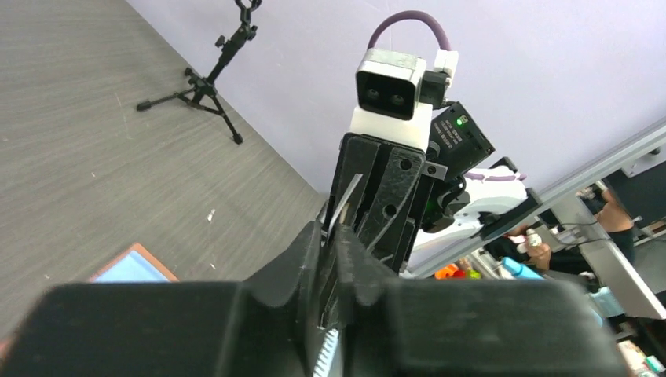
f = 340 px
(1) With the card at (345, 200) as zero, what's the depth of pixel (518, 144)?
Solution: Around 47.9 centimeters deeper.
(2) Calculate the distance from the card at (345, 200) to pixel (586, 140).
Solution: Around 67.7 centimeters, point to point.
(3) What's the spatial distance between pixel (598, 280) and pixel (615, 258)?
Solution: Best guess: 12.1 centimeters.
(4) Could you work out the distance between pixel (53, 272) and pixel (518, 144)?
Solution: Looks like 78.4 centimeters.
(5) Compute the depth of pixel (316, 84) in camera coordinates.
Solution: The camera is 73.5 centimeters from pixel (316, 84).
